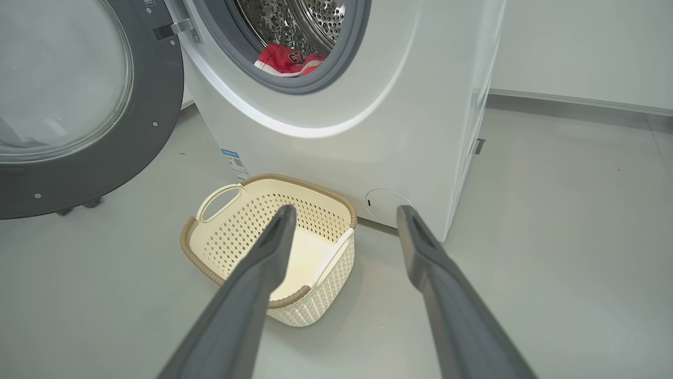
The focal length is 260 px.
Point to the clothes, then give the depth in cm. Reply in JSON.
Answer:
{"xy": [284, 59], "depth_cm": 49.7}

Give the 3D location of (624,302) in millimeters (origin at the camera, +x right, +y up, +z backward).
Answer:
(494, -161, -415)

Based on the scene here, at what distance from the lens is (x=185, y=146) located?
1085mm

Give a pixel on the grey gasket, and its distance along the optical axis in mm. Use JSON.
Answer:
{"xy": [337, 73], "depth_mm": 400}

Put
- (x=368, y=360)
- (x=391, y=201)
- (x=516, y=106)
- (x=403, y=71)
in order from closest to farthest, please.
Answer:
(x=403, y=71)
(x=368, y=360)
(x=391, y=201)
(x=516, y=106)

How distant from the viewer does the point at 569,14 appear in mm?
627

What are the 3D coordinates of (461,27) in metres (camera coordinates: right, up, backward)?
(0.137, 0.196, -0.275)

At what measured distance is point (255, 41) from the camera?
1.612 ft

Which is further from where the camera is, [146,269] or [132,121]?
[146,269]

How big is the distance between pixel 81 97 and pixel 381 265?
59.2cm

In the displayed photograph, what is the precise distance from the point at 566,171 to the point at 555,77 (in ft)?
1.008

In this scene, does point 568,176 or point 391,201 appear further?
point 568,176

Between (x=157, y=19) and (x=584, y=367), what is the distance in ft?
2.865

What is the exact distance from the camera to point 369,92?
0.392 m

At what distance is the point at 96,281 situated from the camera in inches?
24.32

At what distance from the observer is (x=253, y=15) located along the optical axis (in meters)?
0.494

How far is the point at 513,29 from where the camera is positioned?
706mm

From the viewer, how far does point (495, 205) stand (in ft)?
2.003

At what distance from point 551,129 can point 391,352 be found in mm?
845
